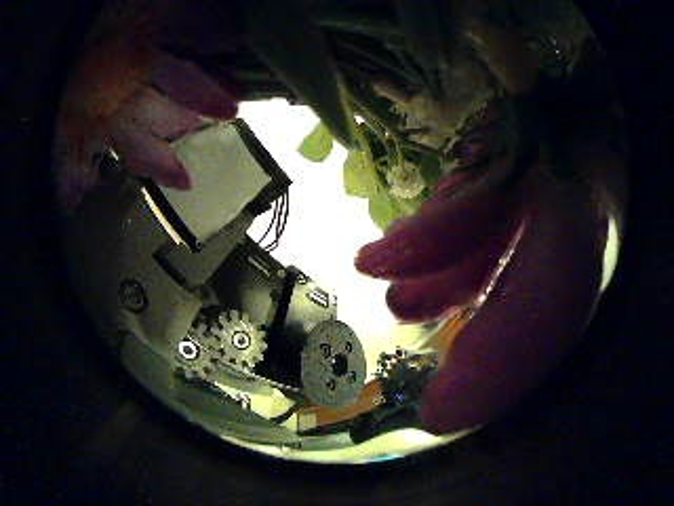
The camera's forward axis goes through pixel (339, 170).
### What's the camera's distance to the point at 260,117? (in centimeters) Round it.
149

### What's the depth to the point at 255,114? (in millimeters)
1496

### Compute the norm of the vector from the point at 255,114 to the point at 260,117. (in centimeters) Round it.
6

